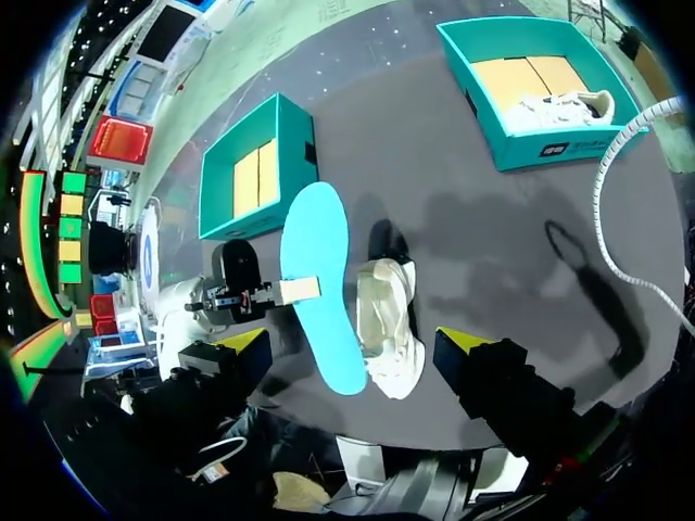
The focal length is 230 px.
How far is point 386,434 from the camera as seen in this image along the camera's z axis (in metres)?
0.435

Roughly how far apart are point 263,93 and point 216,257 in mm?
2427

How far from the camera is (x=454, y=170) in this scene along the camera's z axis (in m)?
0.399

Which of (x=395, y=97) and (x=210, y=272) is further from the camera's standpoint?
(x=210, y=272)

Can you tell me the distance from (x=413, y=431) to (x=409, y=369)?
217 mm

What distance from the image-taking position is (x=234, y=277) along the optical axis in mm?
267

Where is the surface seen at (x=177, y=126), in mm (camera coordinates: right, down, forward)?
(-3685, -2599, 3277)

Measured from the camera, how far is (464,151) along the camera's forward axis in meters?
0.388

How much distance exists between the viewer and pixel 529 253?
0.328 metres

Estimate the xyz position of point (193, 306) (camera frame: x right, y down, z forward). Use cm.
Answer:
(-20.4, 7.3, 23.9)

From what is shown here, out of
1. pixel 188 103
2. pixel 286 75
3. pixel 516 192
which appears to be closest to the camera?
pixel 516 192

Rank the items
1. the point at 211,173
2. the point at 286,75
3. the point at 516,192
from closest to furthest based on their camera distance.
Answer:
the point at 516,192
the point at 211,173
the point at 286,75

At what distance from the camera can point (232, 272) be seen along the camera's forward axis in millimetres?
267

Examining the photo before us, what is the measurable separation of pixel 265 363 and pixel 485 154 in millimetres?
471

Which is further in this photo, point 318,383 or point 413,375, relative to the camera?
point 318,383

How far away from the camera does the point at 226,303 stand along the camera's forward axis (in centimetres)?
23.4

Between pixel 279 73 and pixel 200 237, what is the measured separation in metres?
2.186

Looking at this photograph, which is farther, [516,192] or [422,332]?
[422,332]

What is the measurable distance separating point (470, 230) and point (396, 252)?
15.2cm

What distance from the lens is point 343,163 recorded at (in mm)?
516

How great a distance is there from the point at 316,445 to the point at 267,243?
1589mm

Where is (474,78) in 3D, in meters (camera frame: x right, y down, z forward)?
(0.195, -0.275, 0.255)

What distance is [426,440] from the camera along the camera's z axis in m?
0.386
